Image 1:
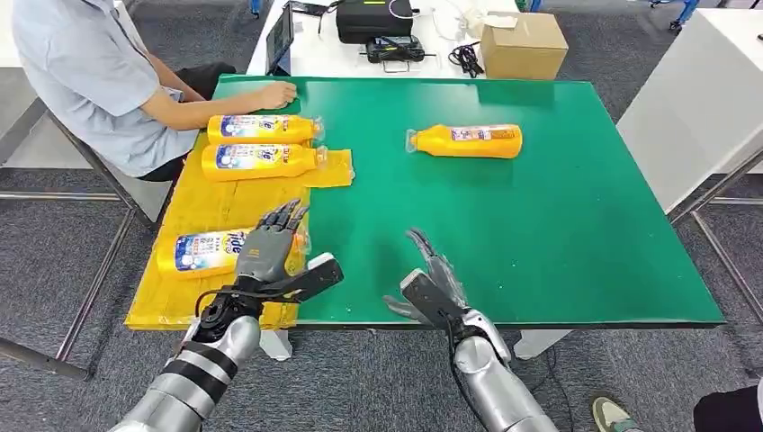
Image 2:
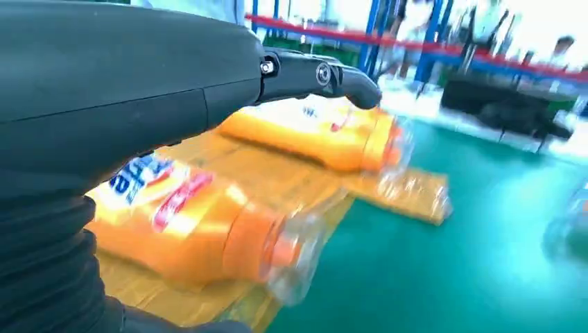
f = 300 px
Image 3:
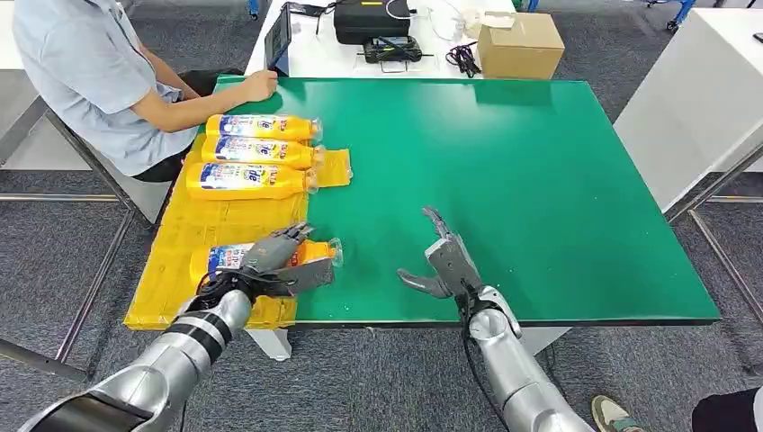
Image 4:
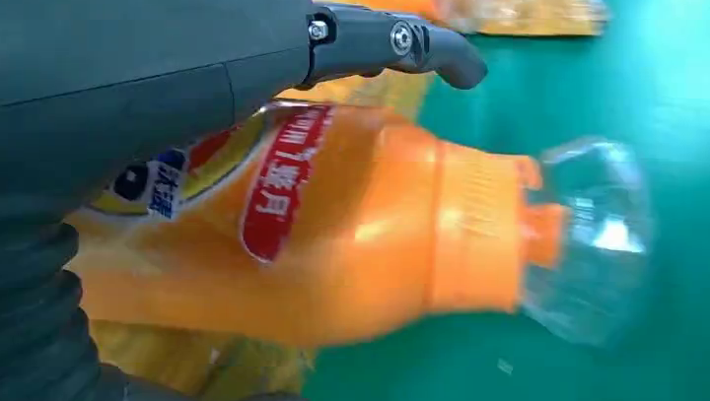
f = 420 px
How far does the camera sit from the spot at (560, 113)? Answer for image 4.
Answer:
21.1 cm
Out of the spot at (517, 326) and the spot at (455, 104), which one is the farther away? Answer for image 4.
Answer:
the spot at (455, 104)
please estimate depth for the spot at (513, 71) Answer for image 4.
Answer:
23.7 cm
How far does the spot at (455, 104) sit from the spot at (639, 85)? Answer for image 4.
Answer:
9.8 cm
